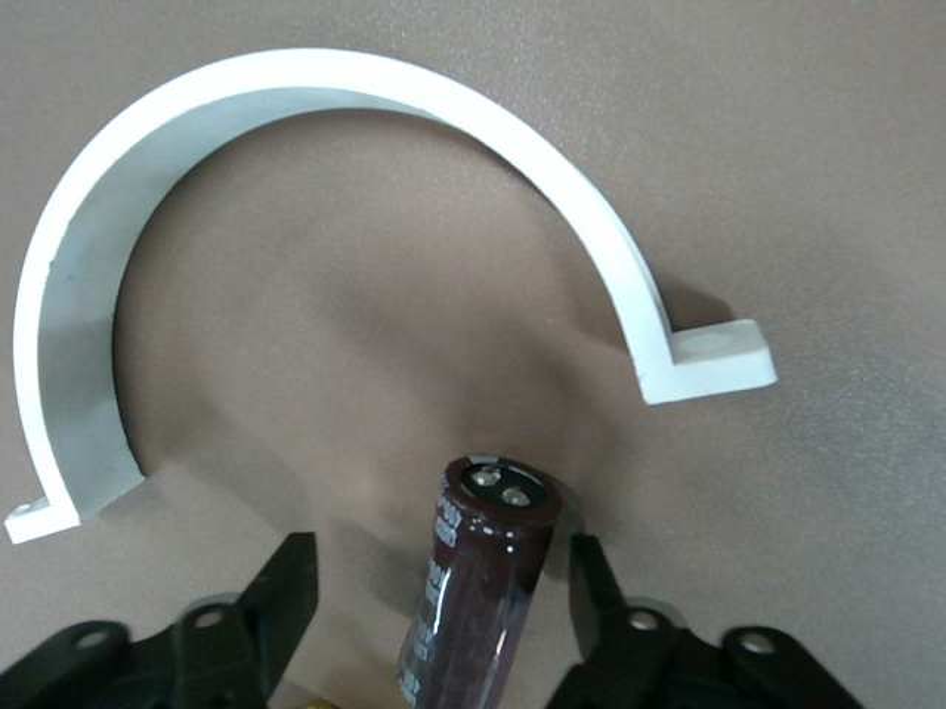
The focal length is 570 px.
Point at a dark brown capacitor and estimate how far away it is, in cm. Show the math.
Position in the image: (481, 585)
Edge pixels: (426, 575), (531, 600)
Size in the image = √((531 - 426)² + (600 - 575)²) = 108 px
Actual size ≈ 2.6 cm
Distance = focal length · actual size / size in the image = 570 · 2.6 / 108 = 13.7 cm
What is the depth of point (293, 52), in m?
0.115
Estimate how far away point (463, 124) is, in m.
0.111
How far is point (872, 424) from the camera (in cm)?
13.3
